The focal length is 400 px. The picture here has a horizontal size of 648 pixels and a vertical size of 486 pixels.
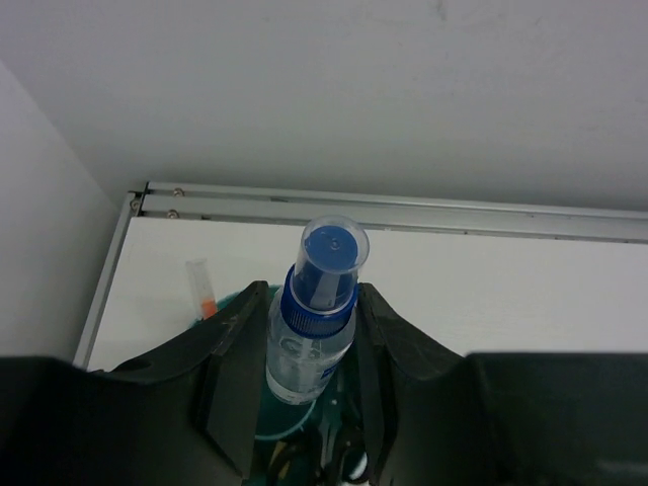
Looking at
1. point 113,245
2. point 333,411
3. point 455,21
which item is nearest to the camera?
point 333,411

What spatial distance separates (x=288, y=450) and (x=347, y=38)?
1.003ft

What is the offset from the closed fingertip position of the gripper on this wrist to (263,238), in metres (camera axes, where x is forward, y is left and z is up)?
(0.273, 0.061, 0.027)

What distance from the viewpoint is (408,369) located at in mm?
68

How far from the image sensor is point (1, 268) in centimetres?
35.6

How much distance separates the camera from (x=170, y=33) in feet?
1.058

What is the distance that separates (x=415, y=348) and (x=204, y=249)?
14.22 inches

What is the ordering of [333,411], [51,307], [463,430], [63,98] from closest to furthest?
1. [463,430]
2. [333,411]
3. [63,98]
4. [51,307]

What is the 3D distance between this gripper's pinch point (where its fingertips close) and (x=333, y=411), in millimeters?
141

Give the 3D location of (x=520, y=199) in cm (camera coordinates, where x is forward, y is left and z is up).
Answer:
(49.1, -24.2, 6.0)

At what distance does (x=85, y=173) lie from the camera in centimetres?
47.7

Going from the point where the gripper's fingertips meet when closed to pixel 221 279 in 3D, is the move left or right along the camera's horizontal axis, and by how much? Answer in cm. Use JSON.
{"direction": "left", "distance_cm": 10.0}

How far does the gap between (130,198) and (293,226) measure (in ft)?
0.701

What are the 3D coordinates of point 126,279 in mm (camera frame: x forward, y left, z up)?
(394, 201, -32)

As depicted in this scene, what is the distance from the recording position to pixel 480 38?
1.027ft

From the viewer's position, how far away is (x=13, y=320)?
0.371 metres

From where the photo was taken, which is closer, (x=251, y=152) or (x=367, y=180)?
(x=251, y=152)

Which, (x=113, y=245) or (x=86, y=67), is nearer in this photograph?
(x=86, y=67)

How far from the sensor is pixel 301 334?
121 millimetres

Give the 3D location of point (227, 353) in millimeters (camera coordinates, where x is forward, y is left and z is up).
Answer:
(86, 22, -23)

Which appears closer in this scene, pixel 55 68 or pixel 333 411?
pixel 333 411

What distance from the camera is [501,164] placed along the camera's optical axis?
1.450 ft

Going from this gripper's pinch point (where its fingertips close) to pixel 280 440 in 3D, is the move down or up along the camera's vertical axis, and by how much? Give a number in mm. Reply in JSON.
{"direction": "down", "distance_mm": 102}

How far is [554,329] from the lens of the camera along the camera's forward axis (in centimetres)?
38.7

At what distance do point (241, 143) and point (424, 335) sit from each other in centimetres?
38.3

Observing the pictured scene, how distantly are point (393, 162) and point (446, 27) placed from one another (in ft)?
0.530

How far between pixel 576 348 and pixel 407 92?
0.294 metres
